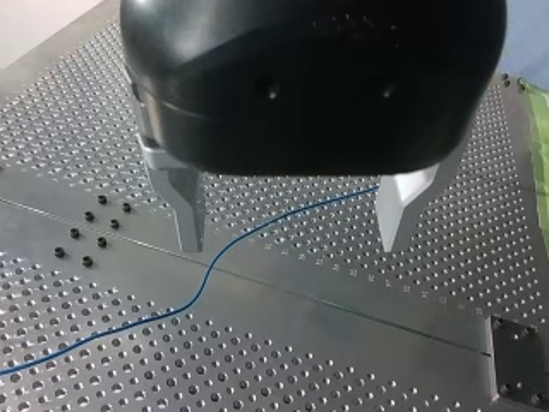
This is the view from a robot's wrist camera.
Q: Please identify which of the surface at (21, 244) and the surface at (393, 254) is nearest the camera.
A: surface at (21, 244)
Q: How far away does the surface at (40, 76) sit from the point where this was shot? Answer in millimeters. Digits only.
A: 759
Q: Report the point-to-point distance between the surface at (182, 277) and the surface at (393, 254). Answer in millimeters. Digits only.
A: 250
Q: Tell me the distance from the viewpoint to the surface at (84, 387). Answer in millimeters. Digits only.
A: 422
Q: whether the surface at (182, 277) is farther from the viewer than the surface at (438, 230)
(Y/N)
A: N
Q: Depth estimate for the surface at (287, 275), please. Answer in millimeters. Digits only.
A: 559
